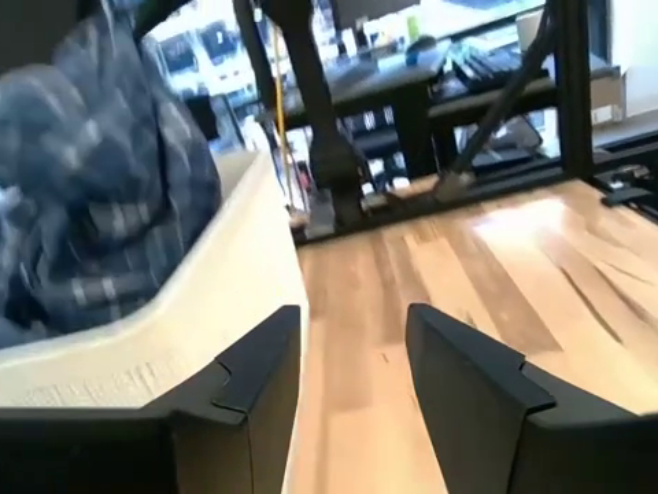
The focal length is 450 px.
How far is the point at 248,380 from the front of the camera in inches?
2.66

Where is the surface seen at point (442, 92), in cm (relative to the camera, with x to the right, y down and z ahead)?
(29.3, -40.1, 117.0)

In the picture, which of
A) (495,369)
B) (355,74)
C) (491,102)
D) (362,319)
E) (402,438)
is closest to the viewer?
(495,369)

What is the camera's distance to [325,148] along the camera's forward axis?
0.686 metres

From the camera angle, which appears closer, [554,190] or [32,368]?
[32,368]

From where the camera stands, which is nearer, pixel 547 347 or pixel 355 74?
pixel 547 347

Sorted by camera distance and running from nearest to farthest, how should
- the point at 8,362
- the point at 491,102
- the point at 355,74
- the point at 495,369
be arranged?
the point at 495,369 → the point at 8,362 → the point at 491,102 → the point at 355,74

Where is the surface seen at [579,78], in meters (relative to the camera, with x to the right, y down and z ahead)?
(0.380, -0.255, 0.687)

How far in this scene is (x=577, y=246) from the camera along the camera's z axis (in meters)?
0.580

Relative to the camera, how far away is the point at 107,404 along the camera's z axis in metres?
0.211

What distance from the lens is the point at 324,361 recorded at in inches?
20.24

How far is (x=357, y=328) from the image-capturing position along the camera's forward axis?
556 mm

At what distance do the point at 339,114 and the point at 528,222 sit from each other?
25.51 inches

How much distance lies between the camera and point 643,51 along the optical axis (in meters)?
3.059

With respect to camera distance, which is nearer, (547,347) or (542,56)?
(547,347)

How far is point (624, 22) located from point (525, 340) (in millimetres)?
3488

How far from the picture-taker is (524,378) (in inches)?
2.68

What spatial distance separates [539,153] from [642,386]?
1.977ft

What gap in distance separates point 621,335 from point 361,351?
25.7cm

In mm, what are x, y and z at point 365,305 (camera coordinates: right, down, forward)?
(48, 78, 595)

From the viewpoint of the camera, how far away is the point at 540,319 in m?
0.475

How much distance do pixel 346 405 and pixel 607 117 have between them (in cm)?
368.6

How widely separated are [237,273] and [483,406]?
0.867 feet
